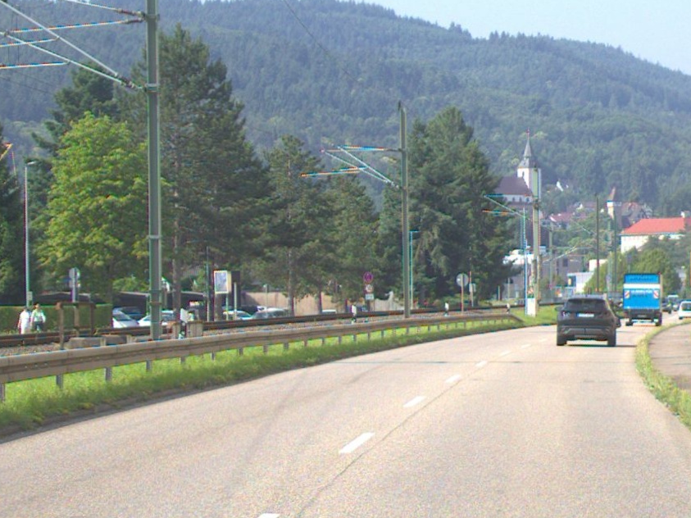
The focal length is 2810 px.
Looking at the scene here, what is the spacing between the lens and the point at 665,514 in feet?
65.8

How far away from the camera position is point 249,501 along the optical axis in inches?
822

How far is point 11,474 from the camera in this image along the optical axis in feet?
77.5

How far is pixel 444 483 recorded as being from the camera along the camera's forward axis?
907 inches

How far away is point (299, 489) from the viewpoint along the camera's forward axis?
2204 cm

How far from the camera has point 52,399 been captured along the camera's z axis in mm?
32968

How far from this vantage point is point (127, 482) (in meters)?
22.7

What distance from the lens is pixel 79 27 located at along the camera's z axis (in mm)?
65088

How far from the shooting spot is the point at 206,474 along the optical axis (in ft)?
78.9
